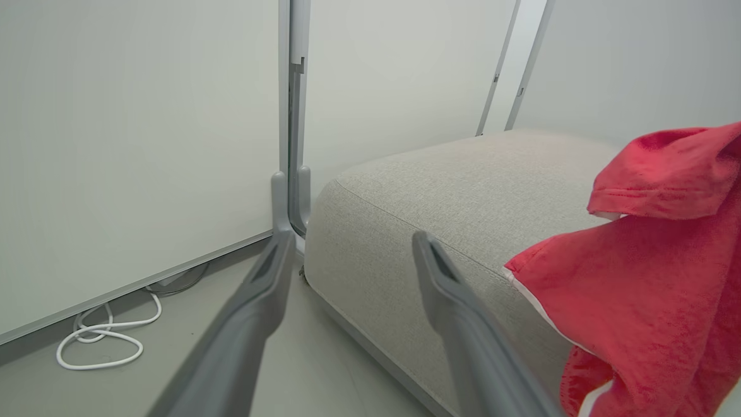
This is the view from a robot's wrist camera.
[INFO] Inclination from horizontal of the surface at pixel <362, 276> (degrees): 86
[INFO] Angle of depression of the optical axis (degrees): 28
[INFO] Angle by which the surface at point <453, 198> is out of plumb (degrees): 81
